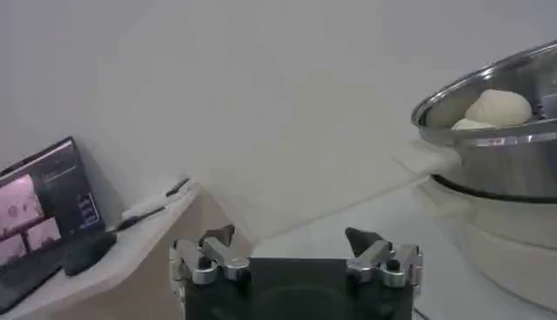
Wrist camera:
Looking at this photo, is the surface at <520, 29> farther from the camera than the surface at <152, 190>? No.
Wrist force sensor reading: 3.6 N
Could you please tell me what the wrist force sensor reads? 3.6 N
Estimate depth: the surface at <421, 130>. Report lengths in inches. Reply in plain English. Approximately 13.2 inches.
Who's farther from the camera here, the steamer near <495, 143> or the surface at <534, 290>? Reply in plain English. My answer is the surface at <534, 290>.
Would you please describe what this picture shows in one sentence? A black and silver two-fingered gripper faces a pale wall, with a screen showing pinkish images on the left and a shiny metal pot holding pale, rounded items on a white base on the right.
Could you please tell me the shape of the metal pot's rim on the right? Round
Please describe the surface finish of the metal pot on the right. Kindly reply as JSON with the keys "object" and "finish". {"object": "metal pot", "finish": "smooth and shiny"}
